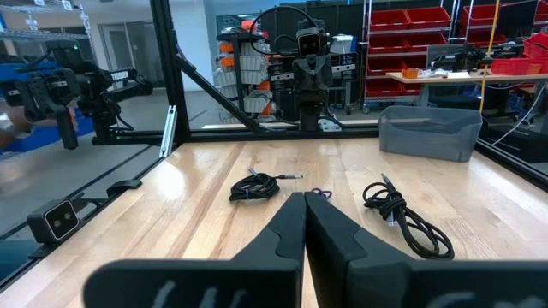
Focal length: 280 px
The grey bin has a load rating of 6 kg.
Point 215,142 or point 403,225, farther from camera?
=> point 215,142
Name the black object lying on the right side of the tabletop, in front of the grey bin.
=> a bundled black cable
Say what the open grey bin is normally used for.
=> storing or carrying small items
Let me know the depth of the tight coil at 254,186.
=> 465 mm
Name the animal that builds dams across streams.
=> the beaver
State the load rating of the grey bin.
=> The grey bin has a load rating of 6 kg.
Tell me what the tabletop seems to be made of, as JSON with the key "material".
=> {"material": "wood"}
